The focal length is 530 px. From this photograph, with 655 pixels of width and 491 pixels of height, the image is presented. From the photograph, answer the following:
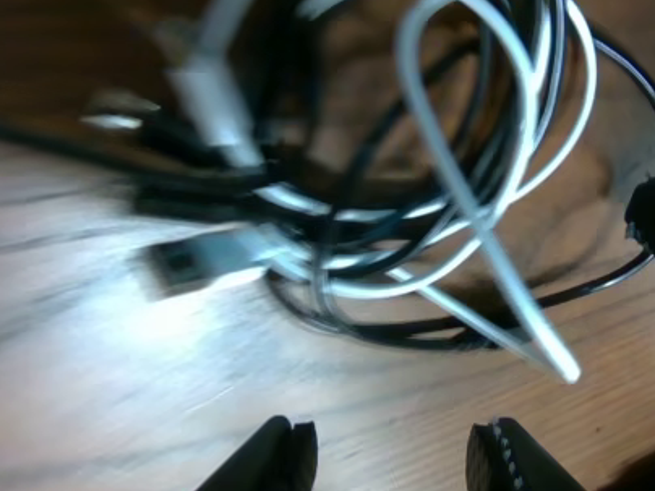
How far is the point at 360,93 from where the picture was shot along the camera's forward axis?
139 mm

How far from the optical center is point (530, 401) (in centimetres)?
21.1

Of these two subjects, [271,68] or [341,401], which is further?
[341,401]

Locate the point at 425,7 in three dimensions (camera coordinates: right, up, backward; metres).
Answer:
(0.024, 0.058, -0.128)

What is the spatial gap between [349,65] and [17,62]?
7.2 cm

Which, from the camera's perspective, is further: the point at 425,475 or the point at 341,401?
the point at 425,475

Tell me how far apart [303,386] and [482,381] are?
0.237 ft

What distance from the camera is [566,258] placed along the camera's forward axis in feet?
0.610

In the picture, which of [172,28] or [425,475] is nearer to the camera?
[172,28]

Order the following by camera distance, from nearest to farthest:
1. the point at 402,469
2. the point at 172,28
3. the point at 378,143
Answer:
the point at 172,28, the point at 378,143, the point at 402,469

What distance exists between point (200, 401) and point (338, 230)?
0.068 metres

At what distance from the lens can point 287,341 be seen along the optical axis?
0.163 meters

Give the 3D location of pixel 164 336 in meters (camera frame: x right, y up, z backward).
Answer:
(-0.044, -0.025, -0.150)

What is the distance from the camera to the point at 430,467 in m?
0.206

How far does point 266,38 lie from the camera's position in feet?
0.419

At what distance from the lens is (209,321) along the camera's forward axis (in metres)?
0.152

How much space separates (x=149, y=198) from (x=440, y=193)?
7.5 centimetres

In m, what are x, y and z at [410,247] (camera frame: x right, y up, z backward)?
(0.024, -0.001, -0.150)

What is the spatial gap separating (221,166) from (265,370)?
6.8cm

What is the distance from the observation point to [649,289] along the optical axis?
0.207 m

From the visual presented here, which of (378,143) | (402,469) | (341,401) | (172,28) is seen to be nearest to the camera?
(172,28)

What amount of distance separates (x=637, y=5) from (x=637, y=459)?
8.94 inches

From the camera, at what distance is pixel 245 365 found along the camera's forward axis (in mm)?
161
